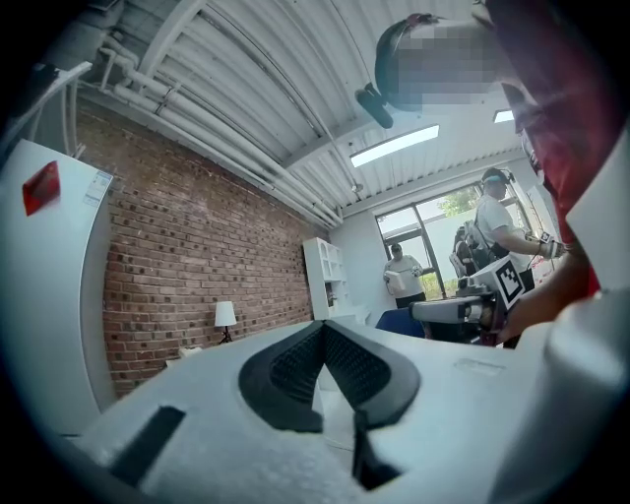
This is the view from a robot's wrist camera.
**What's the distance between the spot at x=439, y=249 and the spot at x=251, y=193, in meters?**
roughly 3.576 m

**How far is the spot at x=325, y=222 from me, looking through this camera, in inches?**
roughly 124.8 in

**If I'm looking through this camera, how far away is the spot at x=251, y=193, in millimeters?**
roughly 1698 mm

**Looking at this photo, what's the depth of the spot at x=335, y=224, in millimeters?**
roughly 3292 mm

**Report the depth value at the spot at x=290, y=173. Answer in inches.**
roughly 79.3 in

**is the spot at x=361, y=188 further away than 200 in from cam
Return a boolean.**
false

